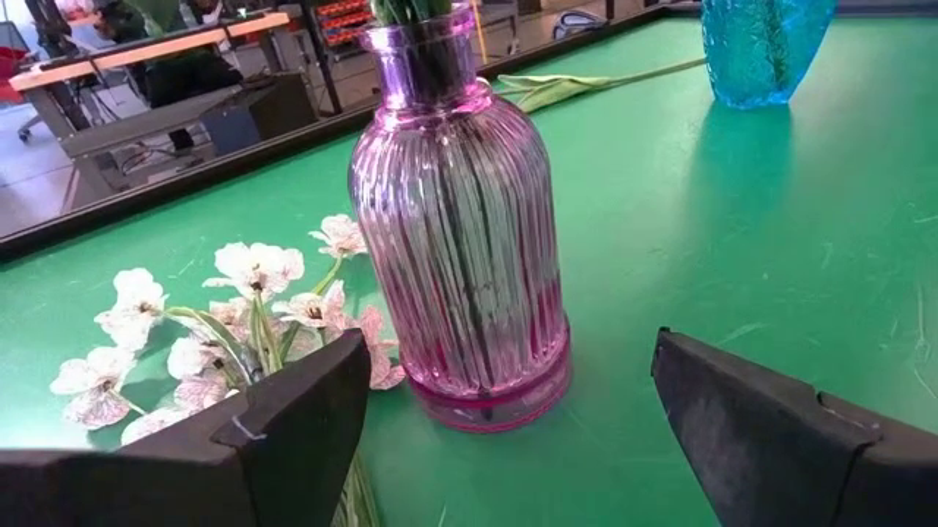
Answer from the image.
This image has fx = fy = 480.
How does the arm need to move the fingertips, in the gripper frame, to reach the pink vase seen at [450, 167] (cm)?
left 1.6 cm / up 3.7 cm / forward 3.3 cm
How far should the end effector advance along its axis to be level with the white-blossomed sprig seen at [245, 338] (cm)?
6.7 cm
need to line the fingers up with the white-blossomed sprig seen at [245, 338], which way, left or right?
left
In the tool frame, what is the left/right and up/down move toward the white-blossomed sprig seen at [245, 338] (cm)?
left 10.0 cm / down 3.4 cm
